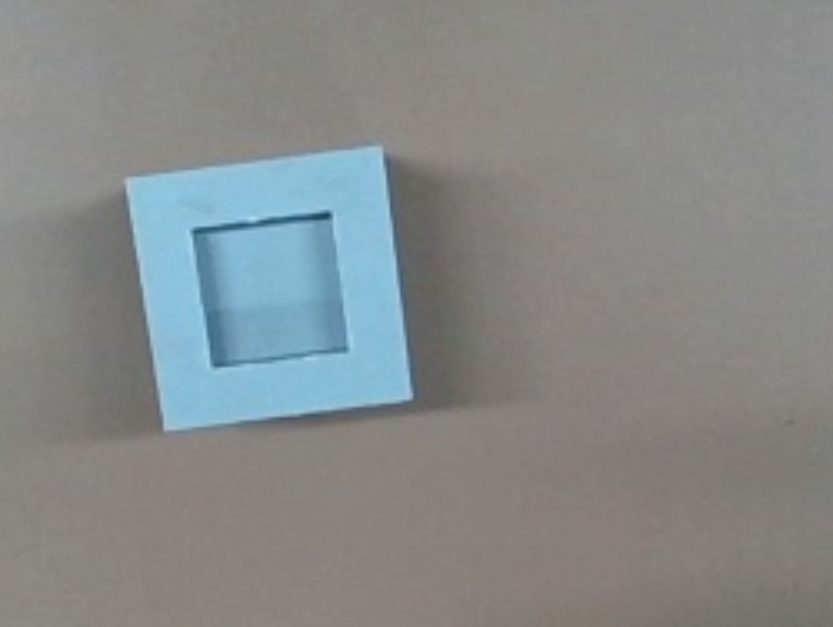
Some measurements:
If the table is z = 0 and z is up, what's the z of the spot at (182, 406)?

Roughly 77 mm

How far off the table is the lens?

Roughly 536 mm

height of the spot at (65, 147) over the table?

Roughly 0 mm

